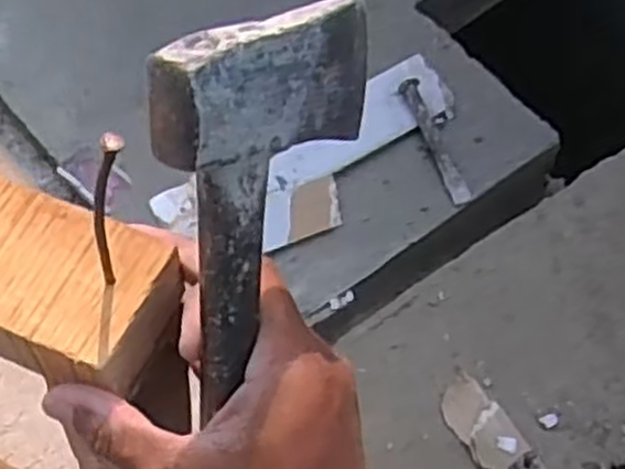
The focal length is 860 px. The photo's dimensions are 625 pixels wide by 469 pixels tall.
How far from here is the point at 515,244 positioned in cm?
99.4

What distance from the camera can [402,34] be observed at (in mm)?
1181

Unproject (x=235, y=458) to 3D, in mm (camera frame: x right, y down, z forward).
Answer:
(-26, 76, 281)

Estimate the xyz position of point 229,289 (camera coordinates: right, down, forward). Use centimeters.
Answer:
(-2.7, 1.9, 27.7)

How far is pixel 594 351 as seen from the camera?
37.19 inches

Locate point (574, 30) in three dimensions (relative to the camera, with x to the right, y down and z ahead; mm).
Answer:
(415, -315, 1462)

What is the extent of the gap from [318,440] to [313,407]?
0.01 m

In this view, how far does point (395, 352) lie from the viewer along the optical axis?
3.115 ft

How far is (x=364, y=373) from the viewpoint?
946 millimetres

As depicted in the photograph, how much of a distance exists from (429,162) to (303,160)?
5.93 inches

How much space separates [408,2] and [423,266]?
393mm

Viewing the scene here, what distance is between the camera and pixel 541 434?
0.90 metres

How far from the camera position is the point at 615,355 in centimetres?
94.9

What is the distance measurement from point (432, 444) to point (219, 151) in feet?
2.30

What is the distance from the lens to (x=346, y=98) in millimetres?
288

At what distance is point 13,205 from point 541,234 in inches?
30.18

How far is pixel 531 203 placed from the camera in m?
1.04
